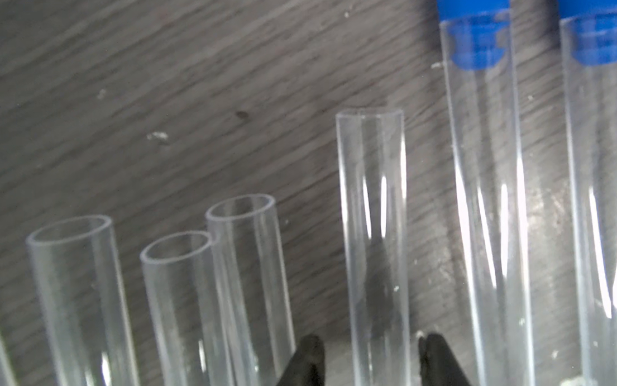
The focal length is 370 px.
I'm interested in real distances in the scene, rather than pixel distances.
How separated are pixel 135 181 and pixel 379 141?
60 millimetres

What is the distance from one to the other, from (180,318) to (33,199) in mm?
44

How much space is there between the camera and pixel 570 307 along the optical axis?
0.328 ft

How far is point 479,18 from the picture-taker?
0.07 meters

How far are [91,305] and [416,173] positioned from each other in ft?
0.28

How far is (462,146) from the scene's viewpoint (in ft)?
0.29

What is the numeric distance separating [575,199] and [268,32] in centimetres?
8.8

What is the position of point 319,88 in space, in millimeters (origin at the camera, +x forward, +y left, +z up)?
(88, -3, 24)

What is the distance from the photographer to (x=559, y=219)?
93 mm

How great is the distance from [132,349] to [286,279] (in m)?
0.04

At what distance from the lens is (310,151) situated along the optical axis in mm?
92

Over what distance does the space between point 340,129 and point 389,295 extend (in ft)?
0.14

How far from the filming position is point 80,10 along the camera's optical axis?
0.09 meters

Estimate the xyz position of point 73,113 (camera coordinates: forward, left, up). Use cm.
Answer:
(9.4, 5.4, 1.8)

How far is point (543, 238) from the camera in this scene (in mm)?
95

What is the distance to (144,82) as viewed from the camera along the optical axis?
91mm

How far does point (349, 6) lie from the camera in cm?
8.2

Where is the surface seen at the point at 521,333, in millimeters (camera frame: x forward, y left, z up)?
(103, -60, -37)
